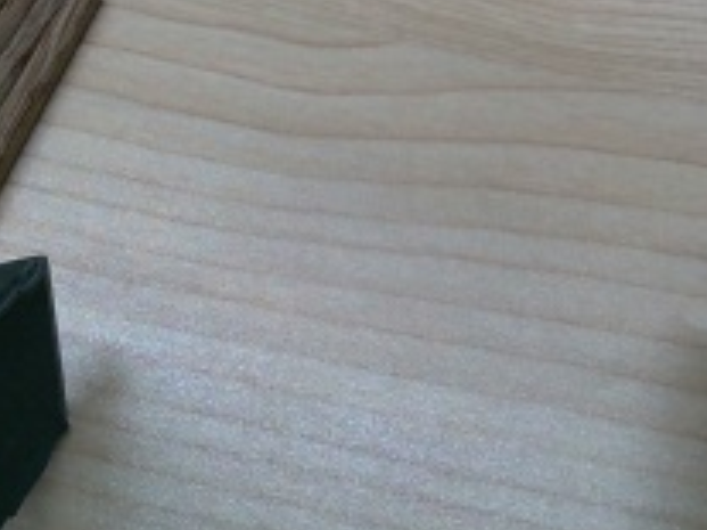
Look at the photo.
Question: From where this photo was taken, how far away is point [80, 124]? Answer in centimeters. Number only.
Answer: 11.8

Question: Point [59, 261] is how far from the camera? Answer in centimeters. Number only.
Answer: 10.8

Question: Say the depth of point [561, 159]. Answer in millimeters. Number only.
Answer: 117

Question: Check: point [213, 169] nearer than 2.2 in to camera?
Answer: nope

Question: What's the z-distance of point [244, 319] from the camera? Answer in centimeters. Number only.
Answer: 10.4

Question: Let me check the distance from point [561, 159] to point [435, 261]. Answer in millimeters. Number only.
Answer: 28

